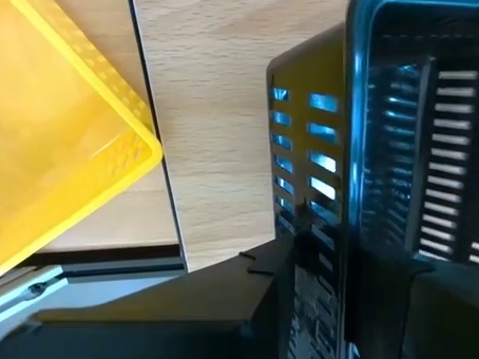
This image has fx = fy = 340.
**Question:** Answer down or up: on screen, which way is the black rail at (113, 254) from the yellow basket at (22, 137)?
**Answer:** down

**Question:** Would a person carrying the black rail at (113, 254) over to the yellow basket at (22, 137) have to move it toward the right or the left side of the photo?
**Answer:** left

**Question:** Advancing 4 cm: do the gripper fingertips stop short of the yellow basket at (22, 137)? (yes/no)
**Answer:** yes

